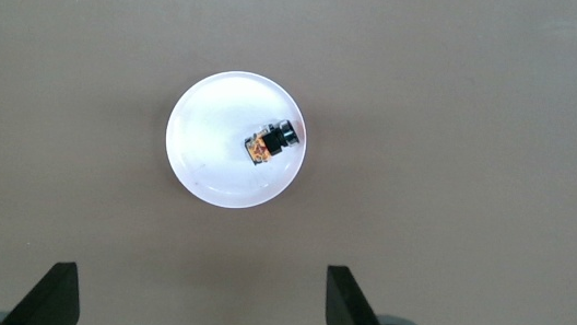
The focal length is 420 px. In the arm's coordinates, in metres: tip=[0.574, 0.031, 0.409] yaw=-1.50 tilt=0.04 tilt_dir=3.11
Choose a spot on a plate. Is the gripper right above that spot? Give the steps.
Plate: pixel (230, 104)
Going straight down, the gripper lands at: (224, 117)
Gap right in the picture ≈ 0.007 m
Gap up in the picture ≈ 0.019 m
Picture right, in the arm's axes = (cos(yaw), sin(yaw)) = (cos(-1.50), sin(-1.50)) = (0.071, -0.997)
Picture up, in the arm's axes = (-sin(yaw), cos(yaw)) = (0.997, 0.071)
Move = gap right * picture right + gap up * picture up = 0.007 * (0.071, -0.997) + 0.019 * (0.997, 0.071) = (0.019, -0.006) m
Goal = tip + move = (0.574, 0.031) + (0.019, -0.006) = (0.593, 0.025) m
Distance to move = sqrt(0.019^2 + (-0.006)^2) = 0.01992 m
Lined up (within 0.02 m)? 0.01992 < 0.02, so yes
